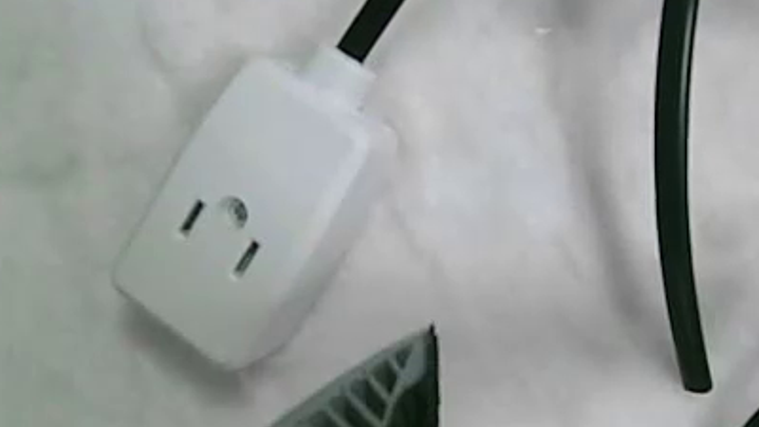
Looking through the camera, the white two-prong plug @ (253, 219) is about 0.13 metres away.
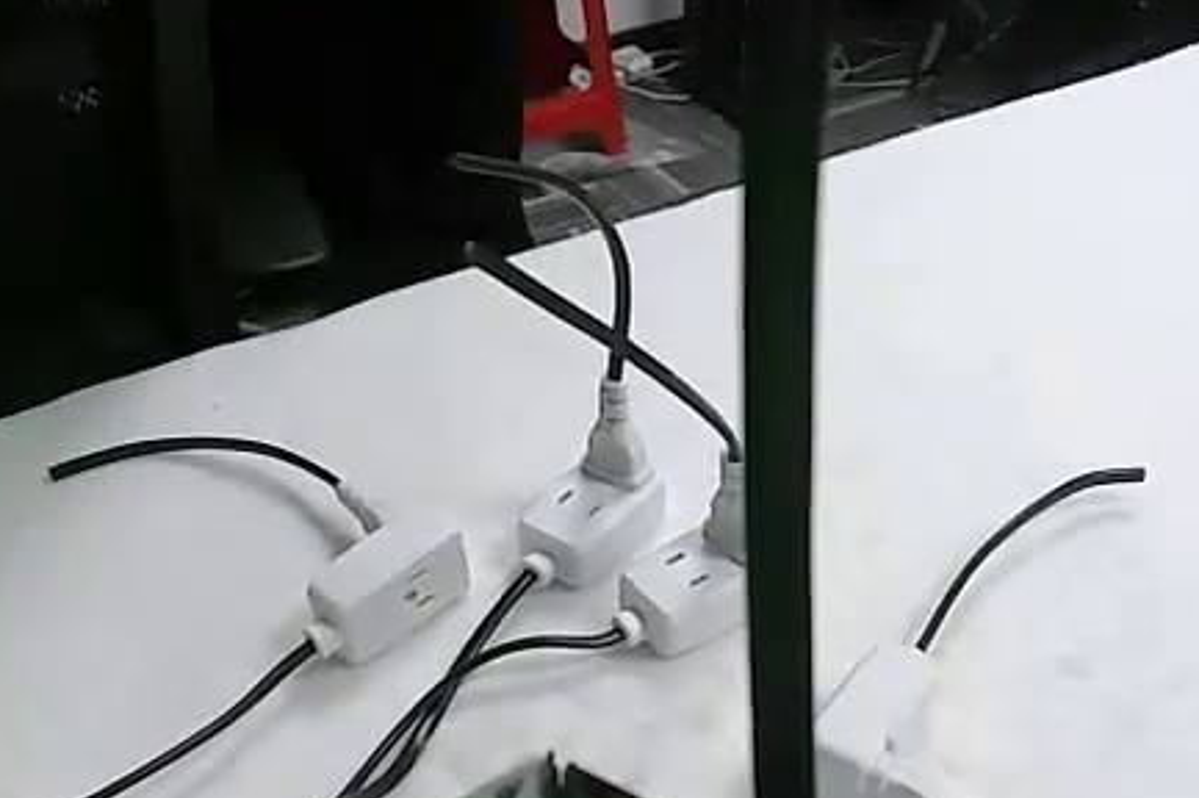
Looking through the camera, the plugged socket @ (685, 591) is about 0.35 metres away.
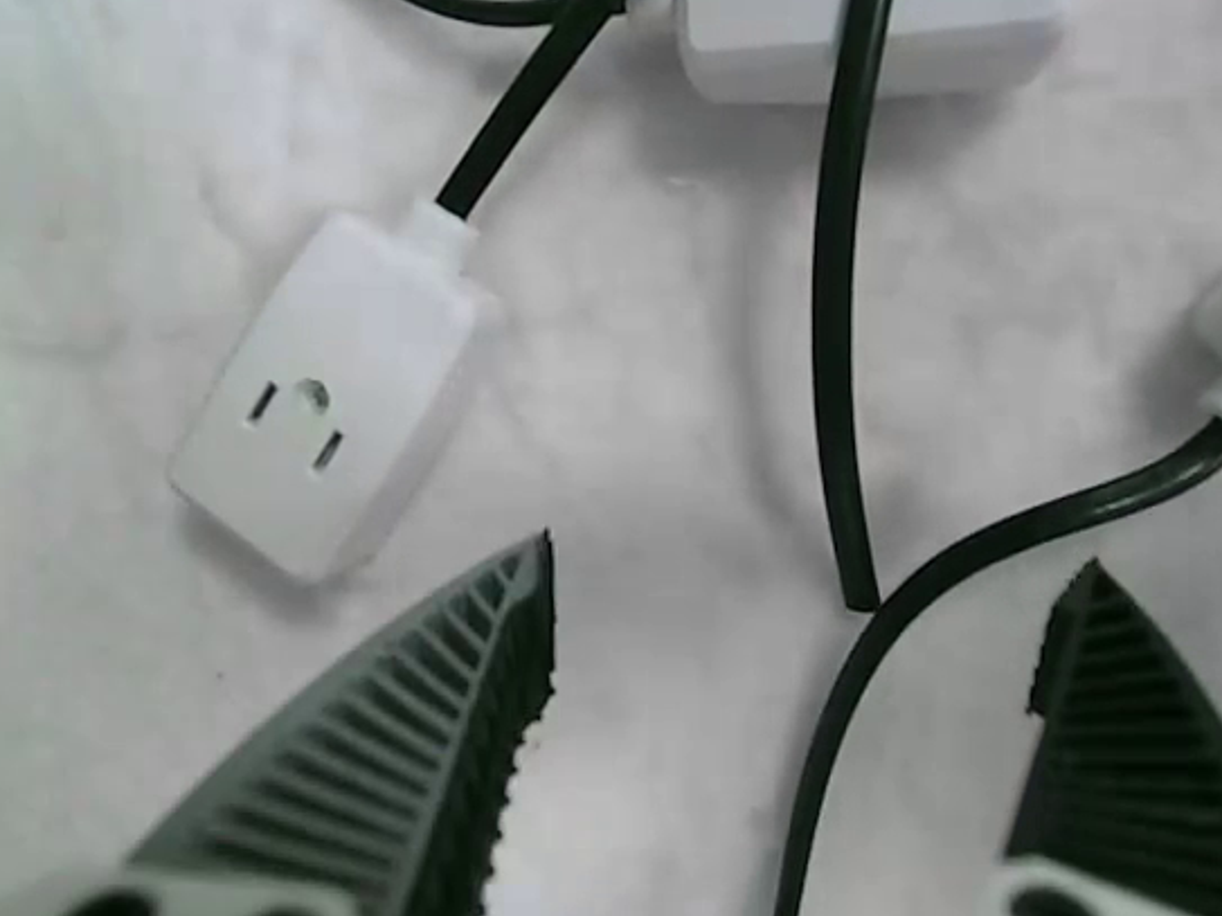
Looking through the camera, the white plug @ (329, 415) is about 0.13 metres away.
